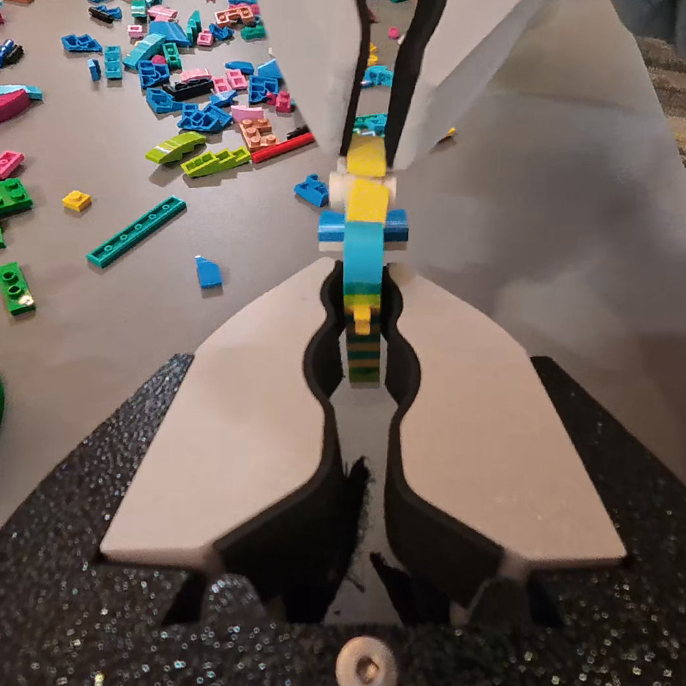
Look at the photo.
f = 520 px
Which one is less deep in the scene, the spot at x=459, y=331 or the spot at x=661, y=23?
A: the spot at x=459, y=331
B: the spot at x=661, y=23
A
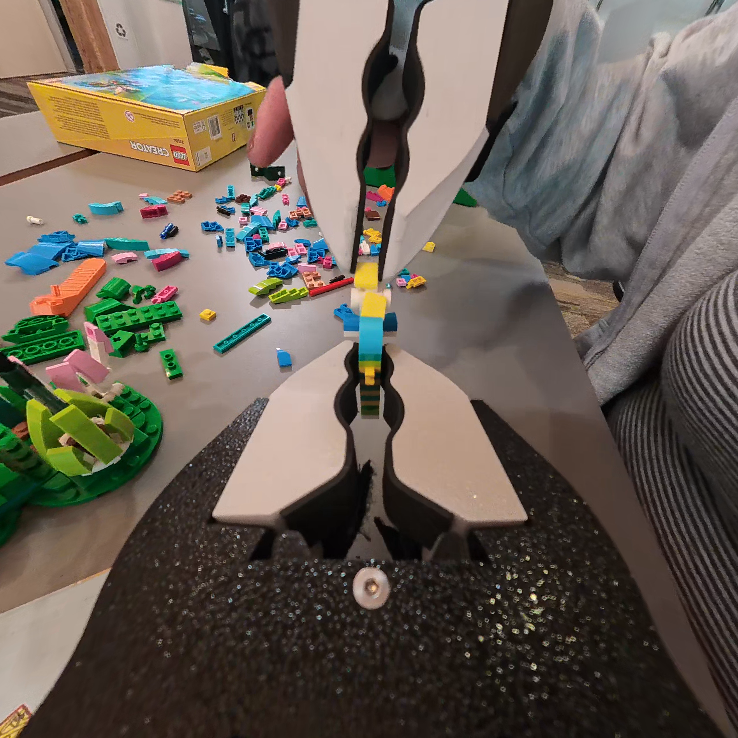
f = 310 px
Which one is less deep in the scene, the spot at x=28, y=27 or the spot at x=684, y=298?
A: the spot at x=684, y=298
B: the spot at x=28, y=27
A
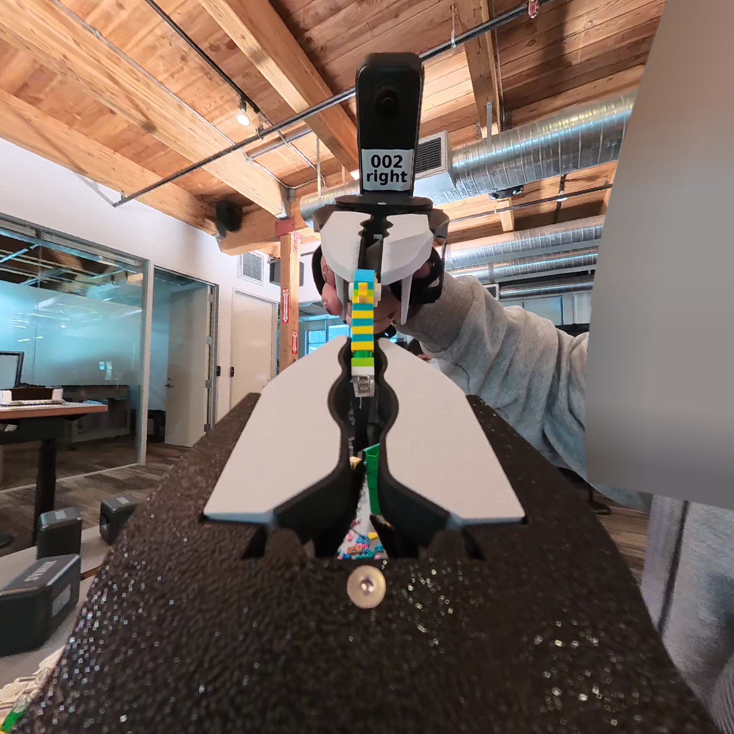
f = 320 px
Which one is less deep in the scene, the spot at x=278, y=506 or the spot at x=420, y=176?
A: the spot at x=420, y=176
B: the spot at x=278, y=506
B
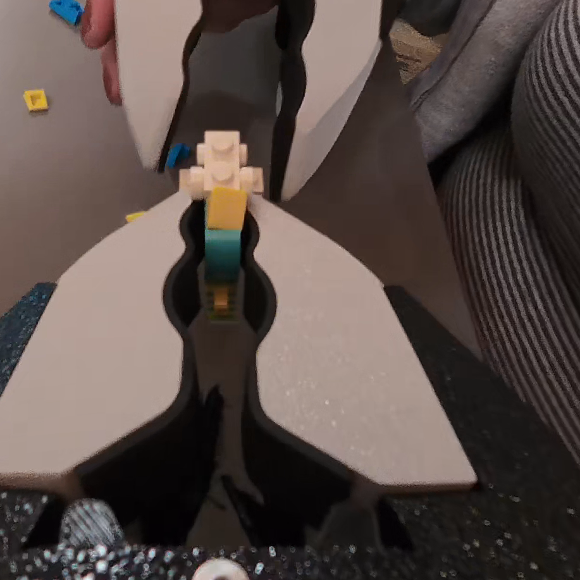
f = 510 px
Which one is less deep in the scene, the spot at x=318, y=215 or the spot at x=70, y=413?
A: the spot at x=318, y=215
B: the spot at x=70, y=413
B
